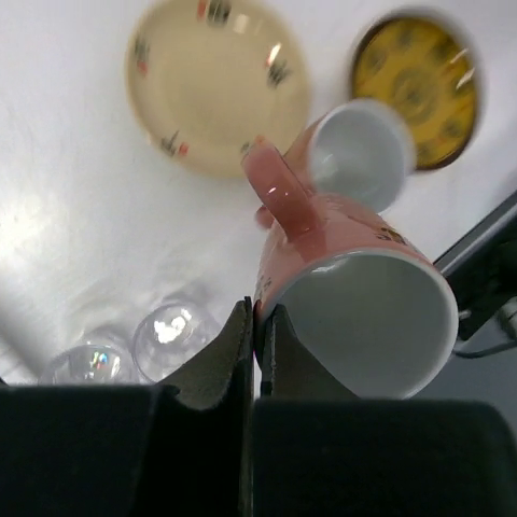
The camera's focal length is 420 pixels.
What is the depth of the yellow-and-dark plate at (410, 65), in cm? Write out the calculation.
Real size ≈ 14.7 cm
Edges: (372, 29), (470, 138)
Size in the image = sqrt((470 - 372)^2 + (138 - 29)^2) = 147 px
Distance = focal length * real size / size in the image = 420 * 14.7 / 147 = 42.0 cm
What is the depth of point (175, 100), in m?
0.35
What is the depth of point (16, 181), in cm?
31.7
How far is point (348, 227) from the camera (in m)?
0.14
